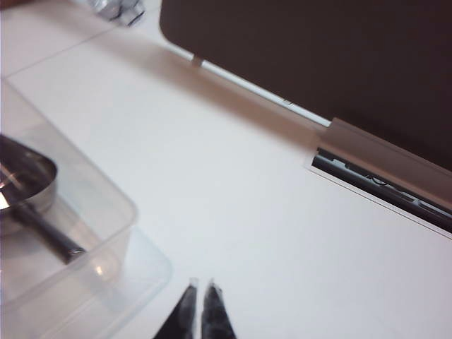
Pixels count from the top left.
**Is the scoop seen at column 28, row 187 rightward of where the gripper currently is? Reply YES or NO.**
NO

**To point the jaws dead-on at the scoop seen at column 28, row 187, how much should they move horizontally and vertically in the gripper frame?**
left 8.6 in / down 4.9 in

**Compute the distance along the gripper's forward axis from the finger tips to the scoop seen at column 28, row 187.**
9.0 in

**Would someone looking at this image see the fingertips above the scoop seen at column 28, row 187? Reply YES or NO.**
NO

